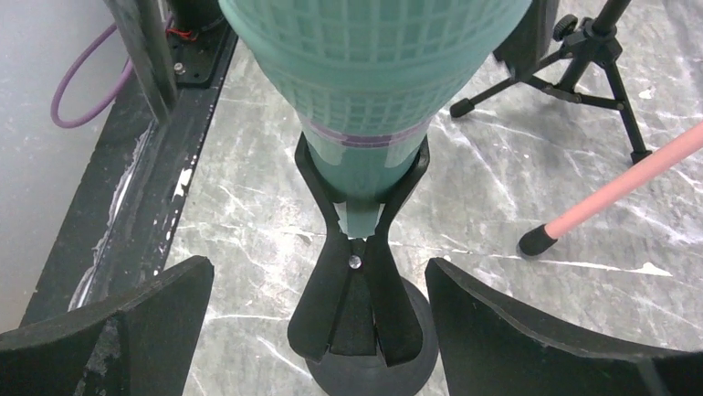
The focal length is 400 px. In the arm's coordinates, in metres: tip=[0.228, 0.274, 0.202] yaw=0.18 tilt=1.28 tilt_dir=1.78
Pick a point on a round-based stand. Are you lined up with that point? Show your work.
Round-based stand: at (368, 386)
Spot straight below the gripper: (351, 333)
Offset right in the picture ≈ 0.013 m
Offset up in the picture ≈ -0.040 m
Picture right, in the arm's axes = (cos(yaw), sin(yaw)) = (cos(0.18), sin(0.18)) = (0.984, 0.179)
Picture up, in the arm's axes = (-sin(yaw), cos(yaw)) = (-0.179, 0.984)
Move = offset right × picture right + offset up × picture up = 0.013 × (0.984, 0.179) + (-0.040) × (-0.179, 0.984) = (0.020, -0.037) m
Target = tip + move = (0.228, 0.274) + (0.020, -0.037) = (0.248, 0.237) m
Distance to move = √(0.020² + (-0.037)²) = 0.042 m
Lined up (within 0.02 m)? 0.042 ≥ 0.02, so no
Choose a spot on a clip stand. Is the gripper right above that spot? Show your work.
Clip stand: at (362, 337)
Spot straight below the gripper: (351, 333)
Offset right in the picture ≈ 0.018 m
Offset up in the picture ≈ -0.028 m
Picture right, in the arm's axes = (cos(yaw), sin(yaw)) = (cos(0.18), sin(0.18)) = (0.984, 0.179)
Picture up, in the arm's axes = (-sin(yaw), cos(yaw)) = (-0.179, 0.984)
Move = offset right × picture right + offset up × picture up = 0.018 × (0.984, 0.179) + (-0.028) × (-0.179, 0.984) = (0.023, -0.024) m
Target = tip + move = (0.228, 0.274) + (0.023, -0.024) = (0.251, 0.250) m
Distance to move = √(0.023² + (-0.024)²) = 0.033 m
Lined up (within 0.02 m)? 0.033 ≥ 0.02, so no
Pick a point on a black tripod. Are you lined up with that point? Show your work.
Black tripod: at (591, 45)
Spot straight below the gripper: (351, 333)
Offset right in the picture ≈ 0.200 m
Offset up in the picture ≈ 0.207 m
Picture right, in the arm's axes = (cos(yaw), sin(yaw)) = (cos(0.18), sin(0.18)) = (0.984, 0.179)
Picture up, in the arm's axes = (-sin(yaw), cos(yaw)) = (-0.179, 0.984)
Move = offset right × picture right + offset up × picture up = 0.200 × (0.984, 0.179) + 0.207 × (-0.179, 0.984) = (0.160, 0.239) m
Target = tip + move = (0.228, 0.274) + (0.160, 0.239) = (0.388, 0.513) m
Distance to move = √(0.160² + 0.239²) = 0.288 m
Lined up (within 0.02 m)? 0.288 ≥ 0.02, so no
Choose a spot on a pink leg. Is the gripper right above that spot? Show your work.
Pink leg: at (540, 238)
Spot straight below the gripper: (351, 333)
Offset right in the picture ≈ 0.156 m
Offset up in the picture ≈ 0.069 m
Picture right, in the arm's axes = (cos(yaw), sin(yaw)) = (cos(0.18), sin(0.18)) = (0.984, 0.179)
Picture up, in the arm's axes = (-sin(yaw), cos(yaw)) = (-0.179, 0.984)
Move = offset right × picture right + offset up × picture up = 0.156 × (0.984, 0.179) + 0.069 × (-0.179, 0.984) = (0.141, 0.096) m
Target = tip + move = (0.228, 0.274) + (0.141, 0.096) = (0.369, 0.370) m
Distance to move = √(0.141² + 0.096²) = 0.171 m
Lined up (within 0.02 m)? 0.171 ≥ 0.02, so no
